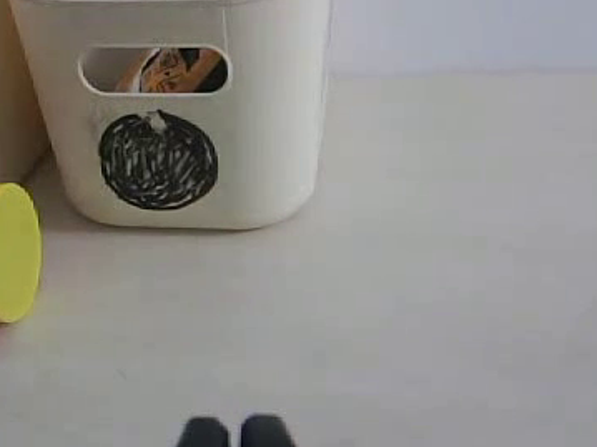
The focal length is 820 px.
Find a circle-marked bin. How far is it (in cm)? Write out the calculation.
Location: (248, 135)
Edge pixels: (29, 59), (326, 59)
Apparent span = 326 - 29 = 297 px
True span ≈ 16.1 cm
Depth = focal length * true span / apparent span = 820 * 16.1 / 297 = 44.5 cm
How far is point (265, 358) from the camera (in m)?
0.395
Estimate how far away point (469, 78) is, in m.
0.644
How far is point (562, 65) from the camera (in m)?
0.645
